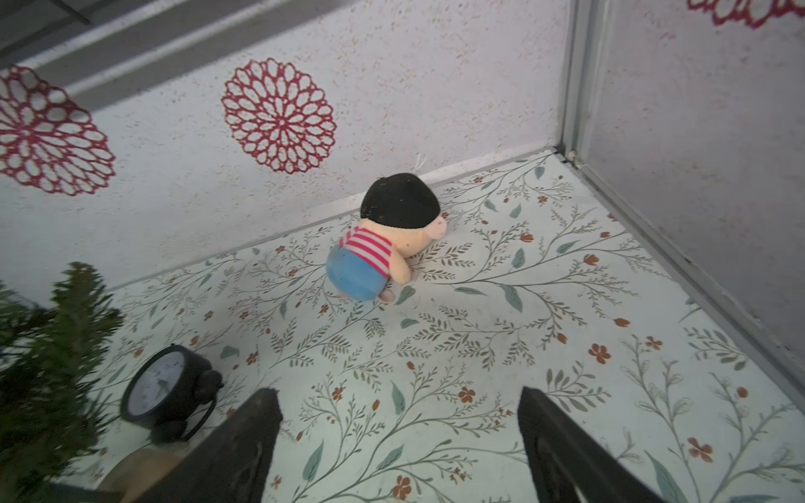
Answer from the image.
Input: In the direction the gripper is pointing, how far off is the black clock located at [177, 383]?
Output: 16.7 cm
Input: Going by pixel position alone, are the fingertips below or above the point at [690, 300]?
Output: below
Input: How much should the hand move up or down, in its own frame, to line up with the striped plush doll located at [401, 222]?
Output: down 4.2 cm
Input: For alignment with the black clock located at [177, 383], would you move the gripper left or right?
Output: left
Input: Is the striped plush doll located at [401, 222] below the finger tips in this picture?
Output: no
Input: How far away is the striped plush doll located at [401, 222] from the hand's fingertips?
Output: 26.3 cm
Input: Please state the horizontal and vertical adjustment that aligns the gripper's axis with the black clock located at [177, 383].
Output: left 26.7 cm and down 19.9 cm
